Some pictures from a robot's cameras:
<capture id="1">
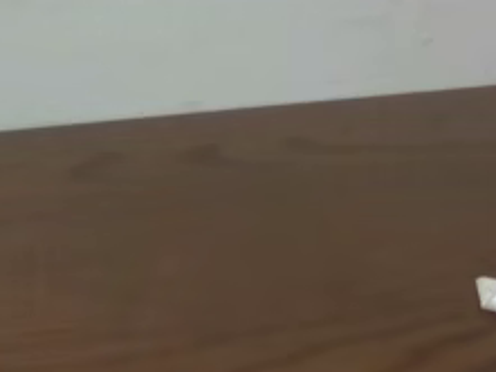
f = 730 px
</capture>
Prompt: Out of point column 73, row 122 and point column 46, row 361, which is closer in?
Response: point column 46, row 361

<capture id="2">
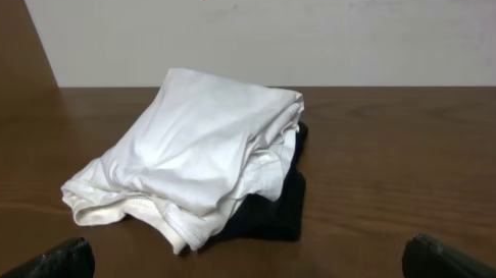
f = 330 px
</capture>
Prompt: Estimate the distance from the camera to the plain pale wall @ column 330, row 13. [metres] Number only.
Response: 0.531

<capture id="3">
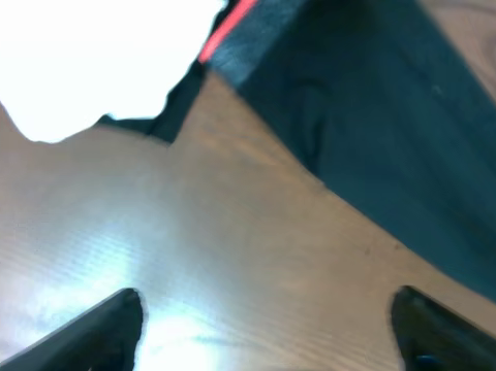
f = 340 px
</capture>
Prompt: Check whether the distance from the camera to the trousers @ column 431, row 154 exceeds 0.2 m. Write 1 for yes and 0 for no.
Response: 1

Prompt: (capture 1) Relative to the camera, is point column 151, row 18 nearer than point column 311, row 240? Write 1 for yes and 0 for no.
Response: 0

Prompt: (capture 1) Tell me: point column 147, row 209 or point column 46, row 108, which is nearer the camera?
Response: point column 147, row 209

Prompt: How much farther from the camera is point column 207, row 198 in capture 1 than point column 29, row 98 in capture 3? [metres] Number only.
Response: 0.231

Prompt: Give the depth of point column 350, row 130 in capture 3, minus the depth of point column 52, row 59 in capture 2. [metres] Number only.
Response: -0.302

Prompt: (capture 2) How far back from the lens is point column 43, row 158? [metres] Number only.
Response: 0.460

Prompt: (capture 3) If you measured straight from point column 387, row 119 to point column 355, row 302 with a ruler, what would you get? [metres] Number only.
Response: 0.212

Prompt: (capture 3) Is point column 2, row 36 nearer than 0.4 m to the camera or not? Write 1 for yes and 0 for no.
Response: 1

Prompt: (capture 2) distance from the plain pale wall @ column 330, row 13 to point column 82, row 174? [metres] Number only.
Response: 0.431

